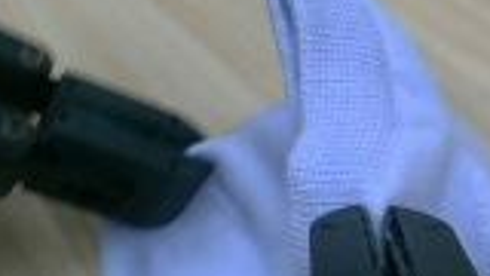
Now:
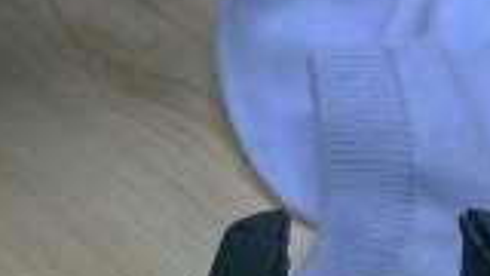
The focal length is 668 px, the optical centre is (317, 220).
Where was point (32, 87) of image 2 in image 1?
out of view
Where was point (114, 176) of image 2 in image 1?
out of view
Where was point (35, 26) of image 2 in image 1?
out of view
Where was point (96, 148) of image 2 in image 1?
out of view
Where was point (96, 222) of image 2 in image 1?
out of view
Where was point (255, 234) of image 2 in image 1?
on the gripper
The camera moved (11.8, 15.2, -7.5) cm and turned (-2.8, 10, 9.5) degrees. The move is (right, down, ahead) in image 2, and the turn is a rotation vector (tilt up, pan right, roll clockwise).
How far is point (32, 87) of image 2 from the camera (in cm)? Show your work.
In image 1: out of view, so can't triangulate
Depth ≈ 16.9 cm
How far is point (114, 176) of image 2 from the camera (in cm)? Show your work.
In image 1: out of view, so can't triangulate
Depth ≈ 15.3 cm
